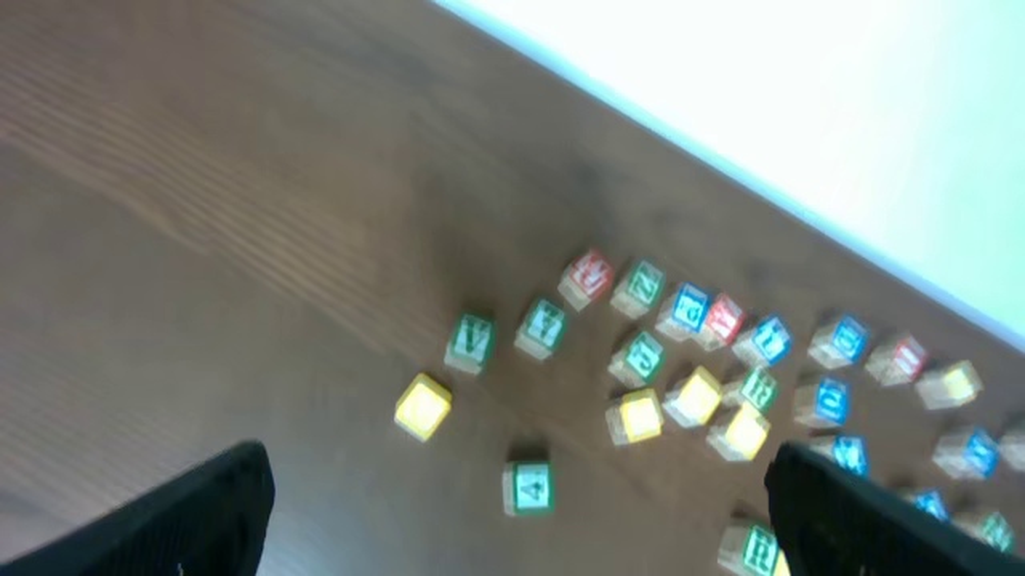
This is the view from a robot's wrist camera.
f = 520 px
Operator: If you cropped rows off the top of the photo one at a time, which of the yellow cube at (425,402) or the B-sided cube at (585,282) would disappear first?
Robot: the B-sided cube
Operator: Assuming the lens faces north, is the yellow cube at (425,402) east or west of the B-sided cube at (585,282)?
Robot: west
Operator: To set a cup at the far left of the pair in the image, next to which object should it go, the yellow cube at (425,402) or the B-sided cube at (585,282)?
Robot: the yellow cube
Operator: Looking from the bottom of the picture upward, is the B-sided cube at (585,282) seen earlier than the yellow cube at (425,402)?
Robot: no
